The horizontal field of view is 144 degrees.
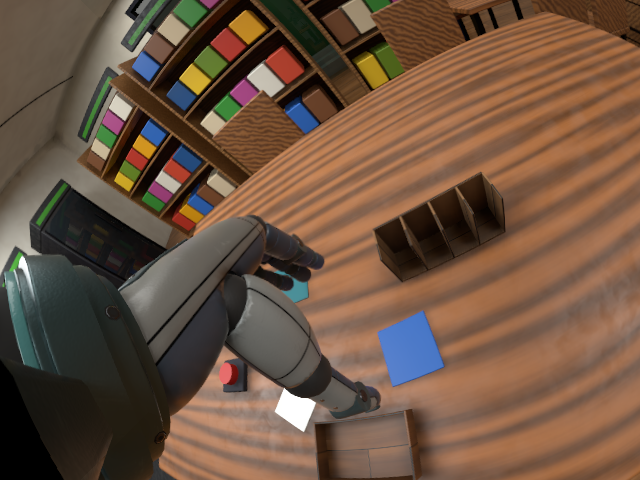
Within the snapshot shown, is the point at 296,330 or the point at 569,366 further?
the point at 569,366

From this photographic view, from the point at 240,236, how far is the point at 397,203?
14.29 inches

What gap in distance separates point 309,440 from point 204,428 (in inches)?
11.91

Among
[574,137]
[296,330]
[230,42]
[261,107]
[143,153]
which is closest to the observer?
[296,330]

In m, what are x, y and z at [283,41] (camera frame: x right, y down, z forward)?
(-0.334, -1.818, 1.825)

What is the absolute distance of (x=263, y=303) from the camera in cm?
8.0

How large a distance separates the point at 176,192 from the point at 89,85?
2.576 m

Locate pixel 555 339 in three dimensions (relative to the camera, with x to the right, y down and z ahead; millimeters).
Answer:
(256, 108, 177)

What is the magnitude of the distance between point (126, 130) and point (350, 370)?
2.918 meters

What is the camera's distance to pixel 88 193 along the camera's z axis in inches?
123.34

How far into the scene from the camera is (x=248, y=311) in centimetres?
7.7

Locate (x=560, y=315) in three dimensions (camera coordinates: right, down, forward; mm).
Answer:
(267, 84, 184)

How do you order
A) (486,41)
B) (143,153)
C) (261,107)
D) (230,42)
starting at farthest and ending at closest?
(143,153), (230,42), (261,107), (486,41)

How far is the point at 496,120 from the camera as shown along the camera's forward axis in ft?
1.171

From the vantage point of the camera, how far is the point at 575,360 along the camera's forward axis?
14.9 cm

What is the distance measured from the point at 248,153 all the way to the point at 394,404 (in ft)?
4.606

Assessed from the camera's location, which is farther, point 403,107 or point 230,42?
point 230,42

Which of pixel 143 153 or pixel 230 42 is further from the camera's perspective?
pixel 143 153

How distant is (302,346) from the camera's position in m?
0.085

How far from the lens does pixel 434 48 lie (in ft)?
3.072

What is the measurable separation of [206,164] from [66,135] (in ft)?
11.880

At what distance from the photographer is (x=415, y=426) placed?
0.747ft

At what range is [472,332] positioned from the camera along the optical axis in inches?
9.77
